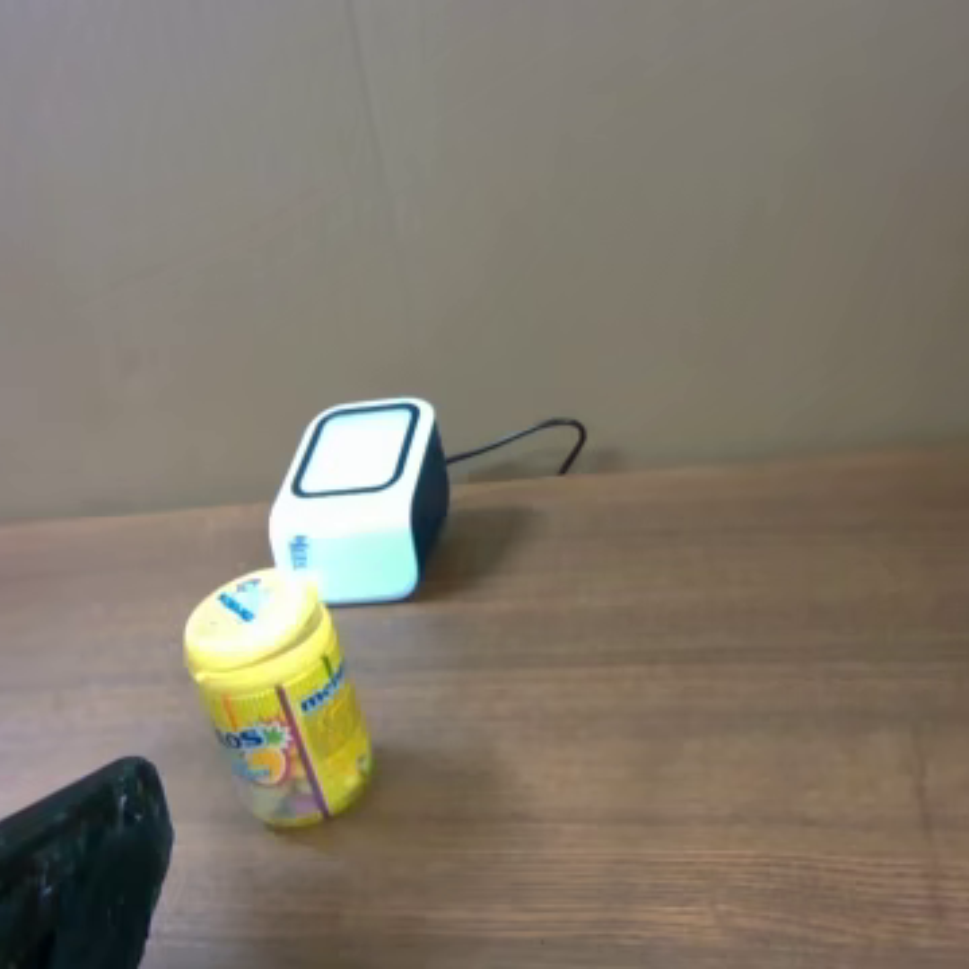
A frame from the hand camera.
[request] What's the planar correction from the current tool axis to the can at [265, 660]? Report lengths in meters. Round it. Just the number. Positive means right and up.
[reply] [-0.12, -0.13]
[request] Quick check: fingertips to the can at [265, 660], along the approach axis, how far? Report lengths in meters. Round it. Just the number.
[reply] 0.20
